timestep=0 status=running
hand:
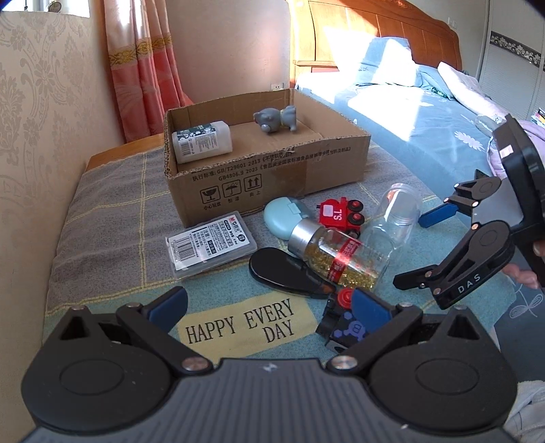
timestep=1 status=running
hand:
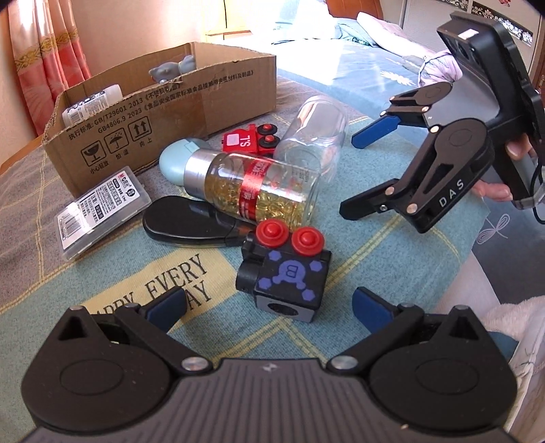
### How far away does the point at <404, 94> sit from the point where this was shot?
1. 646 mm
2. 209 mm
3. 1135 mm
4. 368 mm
2. 209 mm

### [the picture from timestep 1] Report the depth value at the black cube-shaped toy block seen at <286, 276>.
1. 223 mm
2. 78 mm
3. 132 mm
3. 132 mm

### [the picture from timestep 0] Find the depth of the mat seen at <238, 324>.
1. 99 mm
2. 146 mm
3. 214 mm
3. 214 mm

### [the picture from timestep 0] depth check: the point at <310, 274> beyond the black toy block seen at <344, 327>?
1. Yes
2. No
1. Yes

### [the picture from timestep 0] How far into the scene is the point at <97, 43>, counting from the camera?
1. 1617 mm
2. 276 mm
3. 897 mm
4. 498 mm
4. 498 mm

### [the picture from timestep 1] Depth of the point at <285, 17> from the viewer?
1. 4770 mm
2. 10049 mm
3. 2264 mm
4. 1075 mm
4. 1075 mm

